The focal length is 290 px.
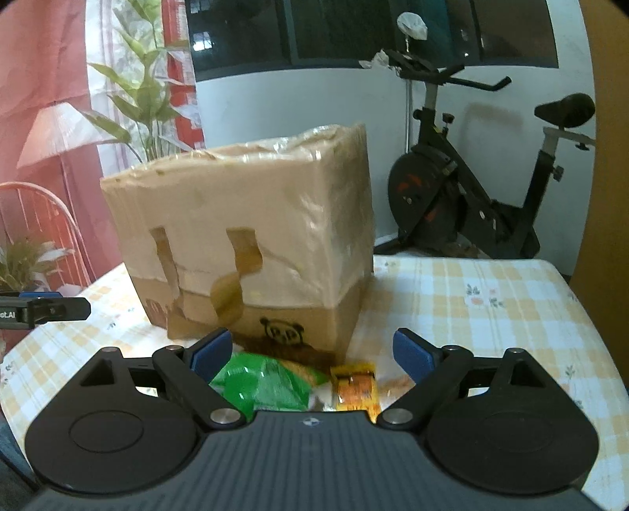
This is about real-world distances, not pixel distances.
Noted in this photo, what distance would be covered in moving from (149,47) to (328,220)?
834mm

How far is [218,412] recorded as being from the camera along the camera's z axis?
0.056 metres

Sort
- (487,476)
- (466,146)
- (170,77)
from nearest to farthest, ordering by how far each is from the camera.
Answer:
(487,476) → (170,77) → (466,146)

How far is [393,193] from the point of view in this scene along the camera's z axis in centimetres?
146.9

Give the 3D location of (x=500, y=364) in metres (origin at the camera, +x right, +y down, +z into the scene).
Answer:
(0.058, 0.032, 0.072)

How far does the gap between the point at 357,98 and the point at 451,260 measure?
121.0 cm

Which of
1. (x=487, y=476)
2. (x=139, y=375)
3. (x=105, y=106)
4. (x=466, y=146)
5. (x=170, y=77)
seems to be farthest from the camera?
(x=466, y=146)

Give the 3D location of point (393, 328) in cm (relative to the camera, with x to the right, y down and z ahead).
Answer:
(9.8, 8.2, 33.2)

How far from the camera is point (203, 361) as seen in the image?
0.096 meters

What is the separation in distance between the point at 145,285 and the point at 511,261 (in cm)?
57.5

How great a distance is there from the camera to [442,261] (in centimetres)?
46.3

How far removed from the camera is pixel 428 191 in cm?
122.4

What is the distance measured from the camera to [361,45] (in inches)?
53.15

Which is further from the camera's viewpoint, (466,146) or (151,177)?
(466,146)

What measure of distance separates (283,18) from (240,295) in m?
1.551

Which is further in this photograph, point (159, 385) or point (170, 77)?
point (170, 77)

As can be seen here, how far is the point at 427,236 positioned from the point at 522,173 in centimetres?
57.1

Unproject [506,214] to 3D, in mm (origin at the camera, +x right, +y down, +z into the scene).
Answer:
(732, -168, 911)

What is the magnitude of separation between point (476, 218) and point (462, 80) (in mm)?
658

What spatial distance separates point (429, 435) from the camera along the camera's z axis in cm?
4.7

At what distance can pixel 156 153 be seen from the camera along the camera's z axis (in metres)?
0.708

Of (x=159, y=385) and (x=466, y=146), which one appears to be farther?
(x=466, y=146)

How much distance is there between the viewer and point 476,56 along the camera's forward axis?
1058 millimetres
